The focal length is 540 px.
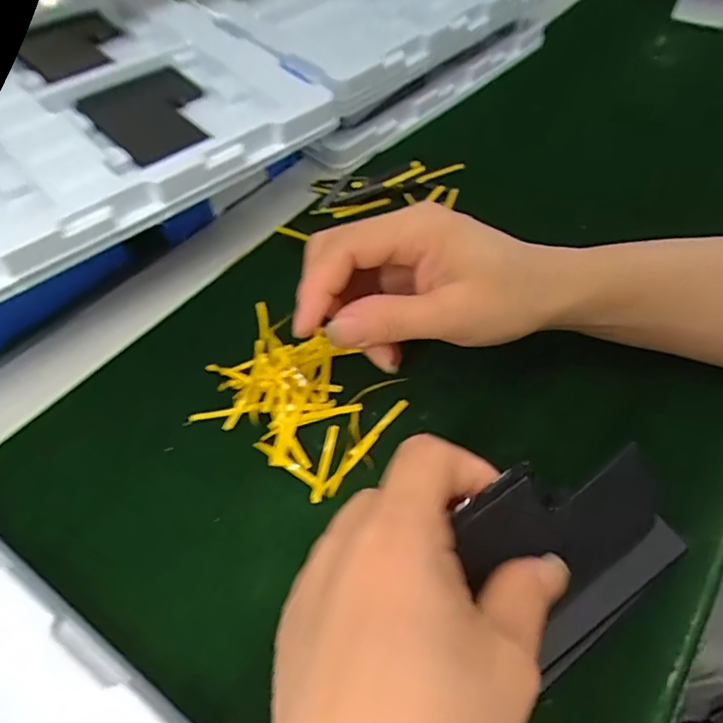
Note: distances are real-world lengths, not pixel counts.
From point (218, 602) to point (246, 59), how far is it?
0.30 m

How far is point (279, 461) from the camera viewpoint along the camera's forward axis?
0.26 meters

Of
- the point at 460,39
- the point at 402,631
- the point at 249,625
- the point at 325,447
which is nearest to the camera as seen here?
the point at 402,631

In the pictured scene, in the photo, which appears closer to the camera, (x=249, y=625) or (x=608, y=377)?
(x=249, y=625)

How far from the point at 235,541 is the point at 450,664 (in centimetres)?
13.0

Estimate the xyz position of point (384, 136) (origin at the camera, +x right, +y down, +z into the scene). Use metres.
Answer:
(0.017, -0.172, 0.411)

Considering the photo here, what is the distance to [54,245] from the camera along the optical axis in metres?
0.24

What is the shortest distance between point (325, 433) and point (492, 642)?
0.456ft

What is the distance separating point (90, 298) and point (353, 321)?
18.4 centimetres

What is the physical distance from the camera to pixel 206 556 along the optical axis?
0.23 m

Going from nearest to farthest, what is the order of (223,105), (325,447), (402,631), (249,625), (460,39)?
(402,631)
(249,625)
(325,447)
(223,105)
(460,39)

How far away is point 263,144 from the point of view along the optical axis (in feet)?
0.95

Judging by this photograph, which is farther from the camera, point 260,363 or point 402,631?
point 260,363

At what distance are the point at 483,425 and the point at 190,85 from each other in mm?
261

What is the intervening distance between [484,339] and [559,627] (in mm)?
119

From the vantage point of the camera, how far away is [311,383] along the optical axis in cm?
28.0

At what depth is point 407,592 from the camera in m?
0.14

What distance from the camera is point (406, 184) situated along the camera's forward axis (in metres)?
0.38

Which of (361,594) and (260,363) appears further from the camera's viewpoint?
(260,363)

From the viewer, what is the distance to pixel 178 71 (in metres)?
0.33

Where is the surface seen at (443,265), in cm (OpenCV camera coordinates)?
(3.5, -4.1, 22.8)

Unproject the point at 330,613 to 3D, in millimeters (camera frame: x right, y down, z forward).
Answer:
(-9, 70, 149)

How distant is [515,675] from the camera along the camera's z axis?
0.14 metres
